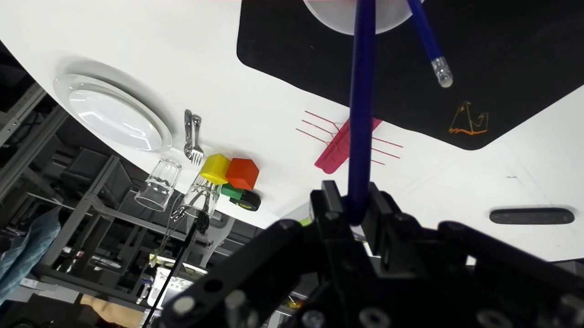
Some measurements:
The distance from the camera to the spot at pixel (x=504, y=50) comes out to 34 centimeters.
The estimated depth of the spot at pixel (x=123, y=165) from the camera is 314 centimeters.
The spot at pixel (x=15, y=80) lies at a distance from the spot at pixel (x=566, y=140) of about 280 centimeters.
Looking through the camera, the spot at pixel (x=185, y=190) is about 101 centimeters away.
